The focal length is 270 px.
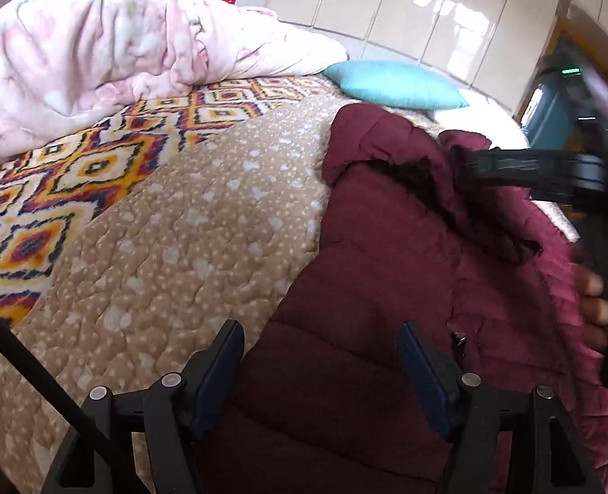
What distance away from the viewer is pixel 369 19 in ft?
5.02

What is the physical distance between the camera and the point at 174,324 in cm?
13.9

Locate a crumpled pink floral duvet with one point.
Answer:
(79, 58)

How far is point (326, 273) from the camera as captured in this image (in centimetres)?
16.4

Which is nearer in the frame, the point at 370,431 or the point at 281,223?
the point at 370,431

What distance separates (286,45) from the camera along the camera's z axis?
2.138 feet

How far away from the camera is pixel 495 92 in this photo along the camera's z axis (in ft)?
5.09

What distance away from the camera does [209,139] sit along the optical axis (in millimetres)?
312

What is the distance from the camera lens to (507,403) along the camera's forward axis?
5.7cm

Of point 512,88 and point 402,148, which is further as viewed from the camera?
point 512,88

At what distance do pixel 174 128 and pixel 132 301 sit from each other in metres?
0.29

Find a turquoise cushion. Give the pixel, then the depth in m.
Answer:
(396, 84), 0.710 m

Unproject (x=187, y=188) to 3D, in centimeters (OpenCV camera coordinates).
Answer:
(-10.5, -5.3, 22.9)

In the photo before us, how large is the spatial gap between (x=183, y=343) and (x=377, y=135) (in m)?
0.27

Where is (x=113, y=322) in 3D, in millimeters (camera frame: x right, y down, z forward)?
(-112, 43, 127)

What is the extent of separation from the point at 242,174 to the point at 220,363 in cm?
21.1

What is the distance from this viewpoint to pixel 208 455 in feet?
0.25

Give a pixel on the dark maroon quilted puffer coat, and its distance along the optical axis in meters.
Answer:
(369, 312), 0.150 meters

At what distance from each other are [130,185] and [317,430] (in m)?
0.26

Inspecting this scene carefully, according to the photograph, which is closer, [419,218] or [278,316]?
[278,316]
